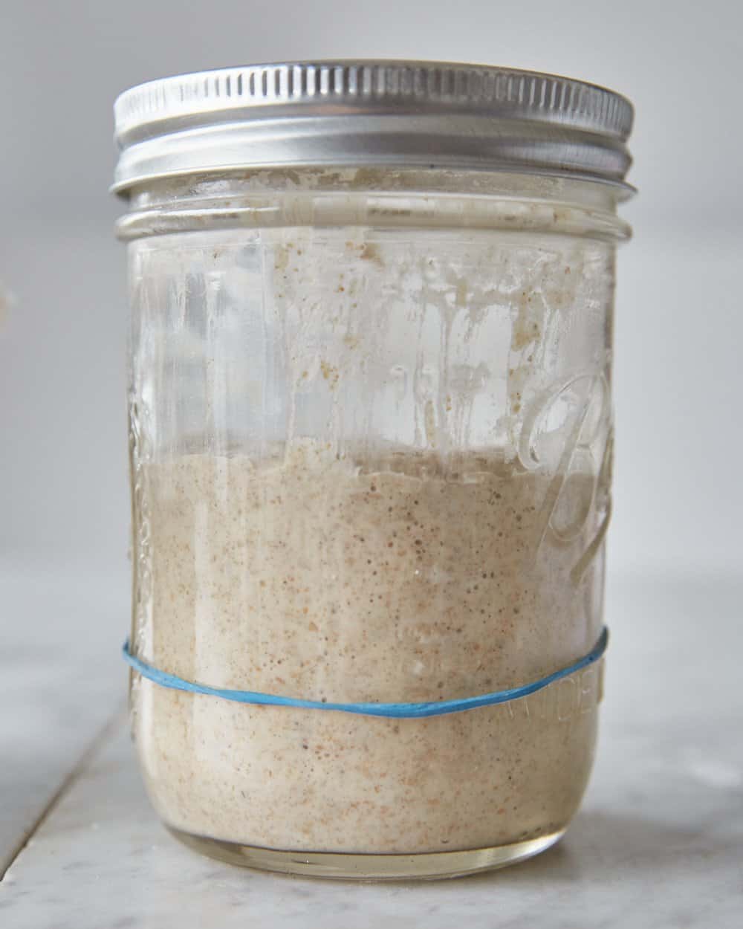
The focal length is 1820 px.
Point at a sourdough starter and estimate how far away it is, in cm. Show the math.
Position in the image: (363, 635)
Endpoints: (144, 612), (597, 690)
Size in the image = √((597 − 144)² + (690 − 612)²) = 460 px
Real size ≈ 7.9 cm
Depth = focal length × real size / size in the image = 1820 × 7.9 / 460 = 31.3 cm
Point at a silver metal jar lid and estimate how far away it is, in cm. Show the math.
Position in the image: (368, 120)
Endpoints: (116, 120), (628, 120)
Size in the image = 628 − 116 = 512 px
Real size ≈ 8.4 cm
Depth = focal length × real size / size in the image = 1820 × 8.4 / 512 = 29.9 cm
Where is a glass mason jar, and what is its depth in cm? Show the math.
Position in the image: (371, 458)
Endpoints: (365, 876), (371, 62)
Size in the image = √((371 − 365)² + (876 − 62)²) = 814 px
Real size ≈ 13.8 cm
Depth = focal length × real size / size in the image = 1820 × 13.8 / 814 = 30.9 cm
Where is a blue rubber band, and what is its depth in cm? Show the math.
Position in the image: (368, 708)
Endpoints: (141, 675), (605, 649)
Size in the image = √((605 − 141)² + (675 − 649)²) = 465 px
Real size ≈ 7.9 cm
Depth = focal length × real size / size in the image = 1820 × 7.9 / 465 = 30.9 cm
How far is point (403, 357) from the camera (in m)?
0.31
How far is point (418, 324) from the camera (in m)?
0.31
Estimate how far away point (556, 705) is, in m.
0.32
